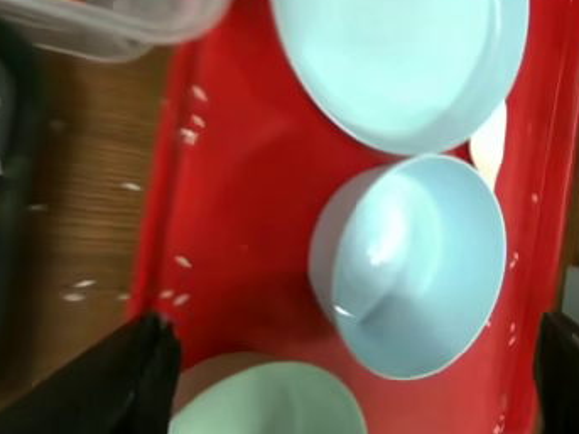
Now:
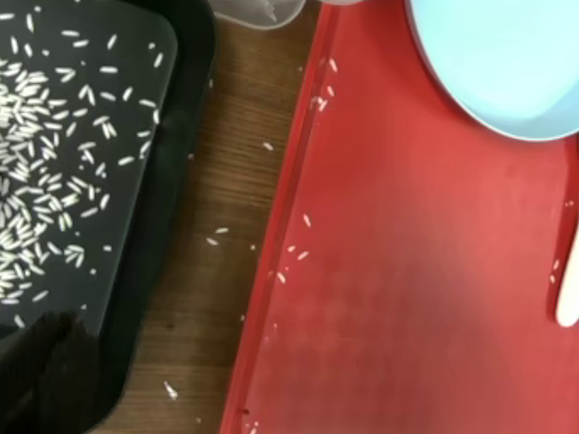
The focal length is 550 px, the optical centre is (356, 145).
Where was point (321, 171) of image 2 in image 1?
[196, 207]
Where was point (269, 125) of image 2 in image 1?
[131, 164]
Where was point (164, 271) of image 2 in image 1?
[19, 336]
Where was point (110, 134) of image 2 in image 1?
out of view
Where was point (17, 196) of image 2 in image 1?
out of view
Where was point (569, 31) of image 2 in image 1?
[451, 40]
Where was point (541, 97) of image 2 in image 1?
[427, 108]
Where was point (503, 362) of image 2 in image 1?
hidden
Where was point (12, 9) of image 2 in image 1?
out of view
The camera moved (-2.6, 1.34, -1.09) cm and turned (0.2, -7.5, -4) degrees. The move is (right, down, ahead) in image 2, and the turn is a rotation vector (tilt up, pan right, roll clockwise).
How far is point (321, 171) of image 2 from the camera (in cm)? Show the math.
Same point in image 1: (196, 207)
Lens distortion: small
Corrected for the turn = (196, 207) rotated by (-0.2, 7.5, 4) degrees = (268, 199)
Parallax in x = 268 - 321 = -53 px
Pixels from centre = 268 - 356 = -88 px
Depth = (focal length * move right - pixels from centre * move ahead) / parallax = (550 * (-2.6) - (-88) * (-1.09)) / (-53) = (-1430 - 95.92) / (-53) = -1525.92 / (-53) = 28.8 cm
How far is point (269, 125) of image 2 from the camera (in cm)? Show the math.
Same point in image 1: (131, 164)
Lens distortion: small
Corrected for the turn = (131, 164) rotated by (-0.2, 7.5, 4) degrees = (210, 152)
Parallax in x = 210 - 269 = -59 px
Pixels from centre = 210 - 356 = -146 px
Depth = (focal length * move right - pixels from centre * move ahead) / parallax = (550 * (-2.6) - (-146) * (-1.09)) / (-59) = (-1430 - 159.14) / (-59) = -1589.14 / (-59) = 26.9 cm
